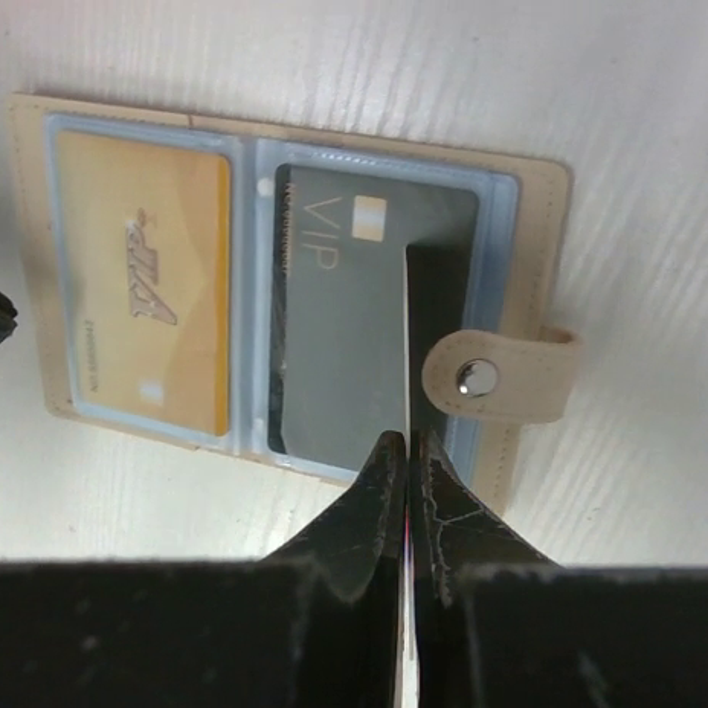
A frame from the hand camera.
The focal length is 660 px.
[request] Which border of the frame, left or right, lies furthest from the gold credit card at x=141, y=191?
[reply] right
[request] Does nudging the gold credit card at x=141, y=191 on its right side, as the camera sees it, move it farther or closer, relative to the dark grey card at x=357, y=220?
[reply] farther
